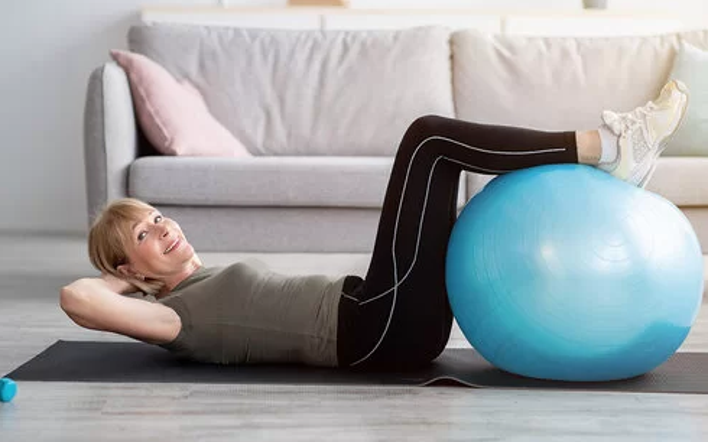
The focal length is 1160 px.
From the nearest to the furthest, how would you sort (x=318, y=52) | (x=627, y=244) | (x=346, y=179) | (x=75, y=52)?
(x=627, y=244) → (x=346, y=179) → (x=318, y=52) → (x=75, y=52)

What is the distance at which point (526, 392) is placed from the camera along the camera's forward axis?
236cm

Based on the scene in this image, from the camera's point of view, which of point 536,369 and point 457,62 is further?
point 457,62

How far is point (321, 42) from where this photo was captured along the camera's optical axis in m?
4.45

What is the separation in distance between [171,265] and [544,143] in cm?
85

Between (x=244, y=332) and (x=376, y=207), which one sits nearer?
(x=244, y=332)

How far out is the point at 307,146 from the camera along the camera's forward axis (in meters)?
4.27

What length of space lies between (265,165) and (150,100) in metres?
0.56

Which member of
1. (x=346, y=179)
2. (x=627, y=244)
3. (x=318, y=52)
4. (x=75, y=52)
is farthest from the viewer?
(x=75, y=52)

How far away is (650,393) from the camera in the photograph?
7.73 feet

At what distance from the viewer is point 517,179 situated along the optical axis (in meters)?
2.38

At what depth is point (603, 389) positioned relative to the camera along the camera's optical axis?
2.38 metres

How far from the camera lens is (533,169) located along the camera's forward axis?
2390mm

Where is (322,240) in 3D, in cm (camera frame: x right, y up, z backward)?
(-10, -6, -358)

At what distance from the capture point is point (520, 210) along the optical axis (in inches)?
91.2

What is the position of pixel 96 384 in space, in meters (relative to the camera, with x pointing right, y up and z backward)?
(-0.54, -0.34, -2.42)

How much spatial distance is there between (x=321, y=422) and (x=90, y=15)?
13.3 feet

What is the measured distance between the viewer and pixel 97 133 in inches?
144

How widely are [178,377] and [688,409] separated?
104 cm

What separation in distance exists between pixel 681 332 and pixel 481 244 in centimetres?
46

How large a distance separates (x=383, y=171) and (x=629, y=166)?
4.26 feet

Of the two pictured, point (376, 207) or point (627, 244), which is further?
point (376, 207)

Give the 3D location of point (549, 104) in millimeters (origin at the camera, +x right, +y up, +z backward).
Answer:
(728, 433, -4310)
